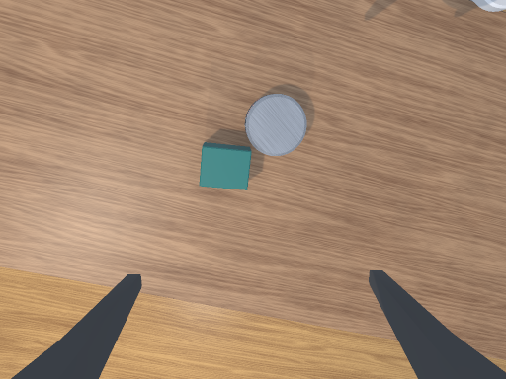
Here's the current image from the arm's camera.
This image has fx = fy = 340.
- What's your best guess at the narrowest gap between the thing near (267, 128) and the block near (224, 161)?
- Approximately 6 mm
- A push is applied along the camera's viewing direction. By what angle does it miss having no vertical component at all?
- Approximately 75°
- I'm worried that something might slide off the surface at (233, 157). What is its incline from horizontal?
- Approximately 0°
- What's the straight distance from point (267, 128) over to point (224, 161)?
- Approximately 73 mm
